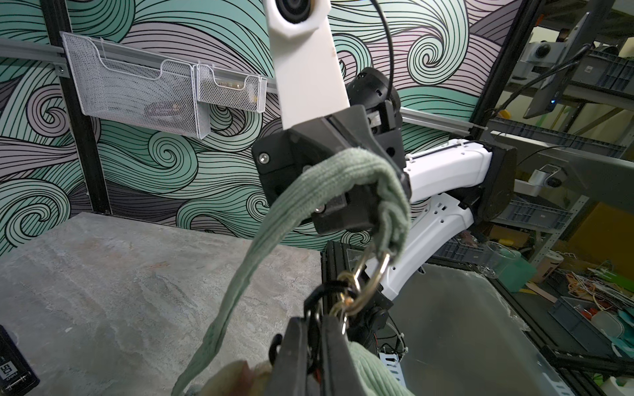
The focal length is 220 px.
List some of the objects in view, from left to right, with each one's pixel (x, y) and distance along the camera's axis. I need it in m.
white wire mesh basket: [163, 98], 0.502 m
white wire mesh basket: [217, 86], 0.484 m

